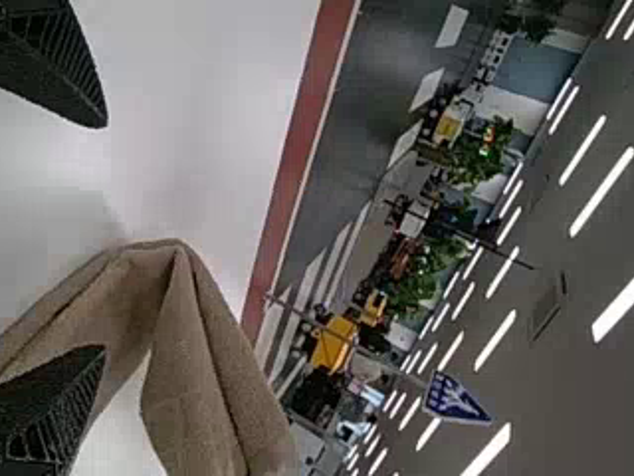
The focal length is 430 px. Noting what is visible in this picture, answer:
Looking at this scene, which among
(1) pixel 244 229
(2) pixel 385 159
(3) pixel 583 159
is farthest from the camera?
(3) pixel 583 159

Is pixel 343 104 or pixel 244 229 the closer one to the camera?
pixel 244 229

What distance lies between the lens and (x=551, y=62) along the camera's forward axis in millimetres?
9210

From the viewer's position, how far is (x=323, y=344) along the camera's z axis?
5.931 meters

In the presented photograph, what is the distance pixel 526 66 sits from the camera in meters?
9.300

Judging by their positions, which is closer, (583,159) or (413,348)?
(583,159)

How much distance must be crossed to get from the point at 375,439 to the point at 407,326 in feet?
7.865

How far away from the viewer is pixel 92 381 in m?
0.166

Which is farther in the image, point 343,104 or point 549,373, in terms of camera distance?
point 549,373

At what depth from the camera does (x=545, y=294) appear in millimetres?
5718

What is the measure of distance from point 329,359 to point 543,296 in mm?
2860

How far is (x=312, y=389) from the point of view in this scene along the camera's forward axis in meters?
7.888

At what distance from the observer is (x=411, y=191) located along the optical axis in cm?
870.4

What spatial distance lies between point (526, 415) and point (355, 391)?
13.787 ft

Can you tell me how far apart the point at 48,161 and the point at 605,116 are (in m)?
8.283

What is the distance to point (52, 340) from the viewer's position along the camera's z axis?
0.264 metres

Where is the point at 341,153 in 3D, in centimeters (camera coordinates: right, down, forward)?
(22.2, -78.7, 404.6)

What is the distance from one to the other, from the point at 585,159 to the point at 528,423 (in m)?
4.268

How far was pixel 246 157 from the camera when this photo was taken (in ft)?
1.484

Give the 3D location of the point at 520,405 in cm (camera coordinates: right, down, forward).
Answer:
(222.3, 184.7, 492.7)

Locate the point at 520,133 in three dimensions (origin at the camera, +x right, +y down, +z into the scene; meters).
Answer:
(4.264, -2.203, 9.443)

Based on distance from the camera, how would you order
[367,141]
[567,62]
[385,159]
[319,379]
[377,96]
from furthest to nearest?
[567,62] > [319,379] > [385,159] > [367,141] > [377,96]

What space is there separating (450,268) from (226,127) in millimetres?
9502
